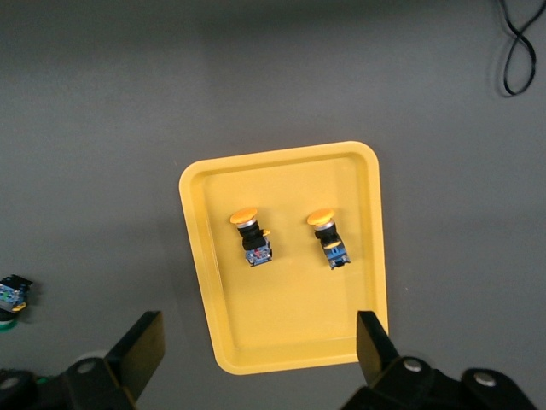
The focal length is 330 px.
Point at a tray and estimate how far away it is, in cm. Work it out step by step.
Location: (281, 171)
Endpoints: (196, 271), (384, 247)
Size in pixels = √((384 − 196)² + (271 − 247)²) = 190 px
Physical size ≈ 26.8 cm
Distance from the camera = focal length × physical size / size in pixels = 330 × 26.8 / 190 = 46.5 cm
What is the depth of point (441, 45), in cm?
42.7
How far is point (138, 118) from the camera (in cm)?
45.1
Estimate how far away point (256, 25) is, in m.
0.423
